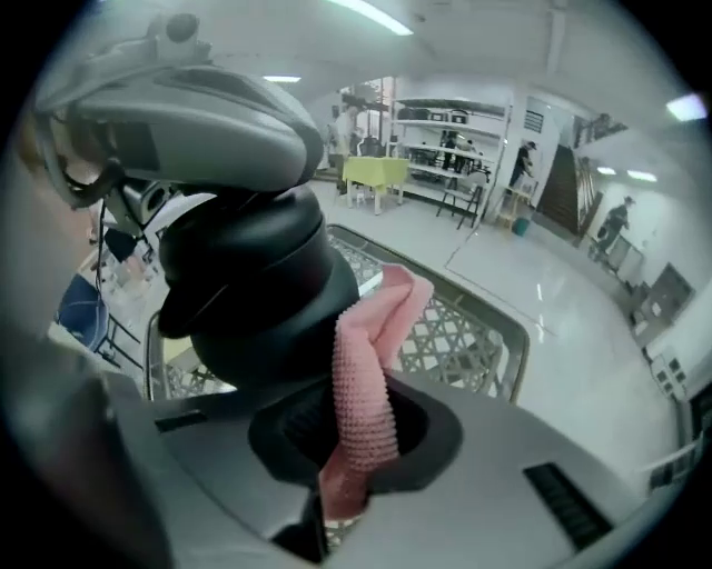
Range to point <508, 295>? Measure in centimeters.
120.8 centimeters.
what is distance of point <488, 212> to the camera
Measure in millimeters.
2355 millimeters.
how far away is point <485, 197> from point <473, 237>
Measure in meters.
0.803 meters.
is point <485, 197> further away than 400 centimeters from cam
No.
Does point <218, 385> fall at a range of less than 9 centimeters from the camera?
No.
